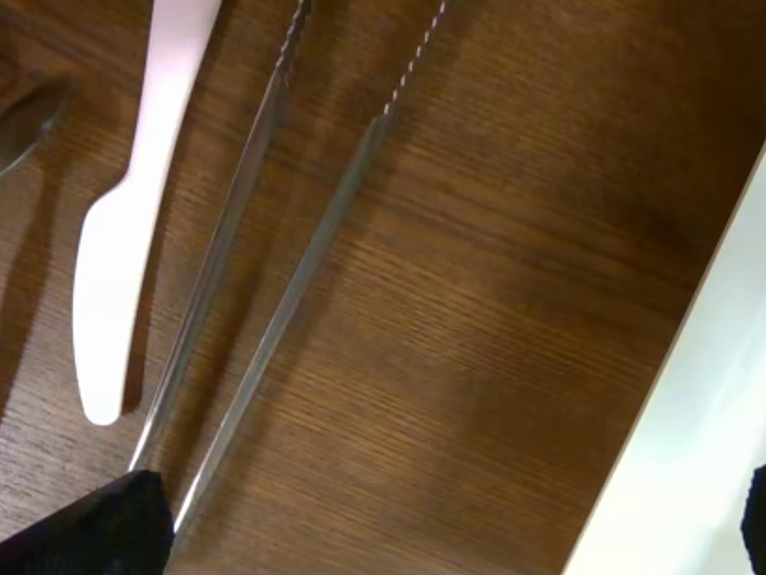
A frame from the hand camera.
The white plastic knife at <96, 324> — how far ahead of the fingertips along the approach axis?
0.101 metres
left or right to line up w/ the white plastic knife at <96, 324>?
left
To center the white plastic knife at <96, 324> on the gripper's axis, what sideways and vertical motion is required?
left 0.119 metres, down 0.026 metres
